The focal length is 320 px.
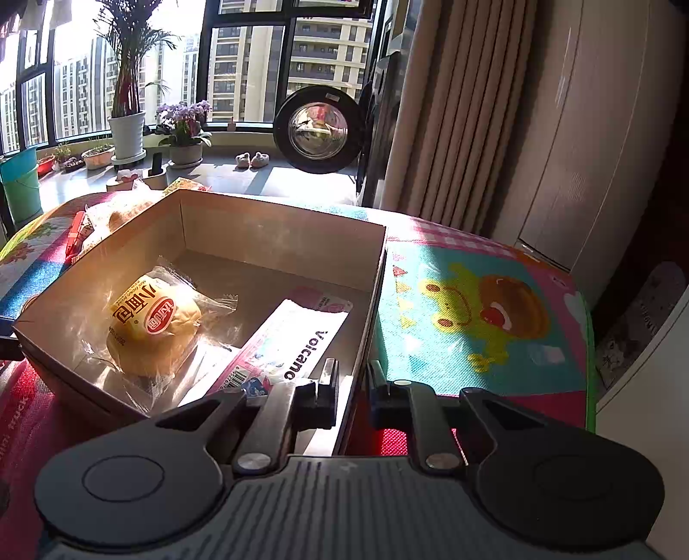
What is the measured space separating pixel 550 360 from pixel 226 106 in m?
2.86

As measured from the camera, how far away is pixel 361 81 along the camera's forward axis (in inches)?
86.22

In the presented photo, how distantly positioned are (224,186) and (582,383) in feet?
6.68

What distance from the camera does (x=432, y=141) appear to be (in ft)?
2.33

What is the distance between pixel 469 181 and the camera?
761 millimetres

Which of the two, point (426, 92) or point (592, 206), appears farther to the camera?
point (426, 92)

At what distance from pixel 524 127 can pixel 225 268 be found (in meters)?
0.75

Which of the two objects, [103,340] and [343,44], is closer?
[103,340]

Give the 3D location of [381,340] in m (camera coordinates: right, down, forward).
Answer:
(0.024, 0.039, 0.254)

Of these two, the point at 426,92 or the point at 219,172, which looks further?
the point at 219,172

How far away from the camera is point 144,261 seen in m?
0.24

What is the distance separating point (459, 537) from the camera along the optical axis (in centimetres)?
3.6

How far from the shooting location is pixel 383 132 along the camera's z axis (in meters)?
1.09

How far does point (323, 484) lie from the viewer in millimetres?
50

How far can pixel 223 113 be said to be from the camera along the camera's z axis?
229.5cm

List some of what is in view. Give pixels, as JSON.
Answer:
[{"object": "cardboard box", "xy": [370, 297]}]

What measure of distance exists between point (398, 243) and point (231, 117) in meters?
2.64

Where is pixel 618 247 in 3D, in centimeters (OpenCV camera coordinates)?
(59.8, -9.8, 53.3)
